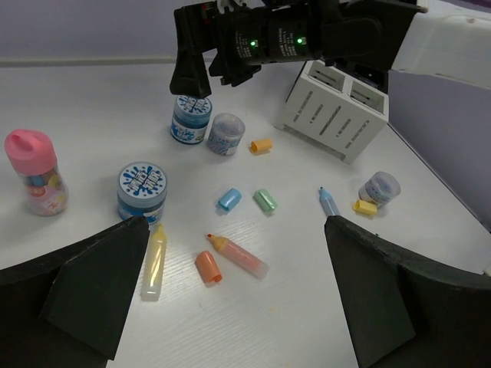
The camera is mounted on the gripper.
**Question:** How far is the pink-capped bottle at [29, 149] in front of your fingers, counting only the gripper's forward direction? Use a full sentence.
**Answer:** The along-axis distance from the fingertips to the pink-capped bottle at [29, 149] works out to 5.4 in.

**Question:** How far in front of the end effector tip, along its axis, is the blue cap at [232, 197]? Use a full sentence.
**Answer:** For the fingertips to be even with the blue cap at [232, 197], the arm must advance 8.4 in.

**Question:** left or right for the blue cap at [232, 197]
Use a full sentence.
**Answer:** Relative to the end effector, the blue cap at [232, 197] falls on the left.

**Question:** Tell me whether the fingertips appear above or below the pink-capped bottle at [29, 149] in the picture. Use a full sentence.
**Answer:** The fingertips appear below the pink-capped bottle at [29, 149] in the picture.

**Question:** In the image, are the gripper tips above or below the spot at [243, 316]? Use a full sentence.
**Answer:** In the image, the gripper tips are above the spot at [243, 316].

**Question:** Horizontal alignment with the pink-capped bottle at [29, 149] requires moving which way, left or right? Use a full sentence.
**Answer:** From the hand's current position, the pink-capped bottle at [29, 149] is to the left.

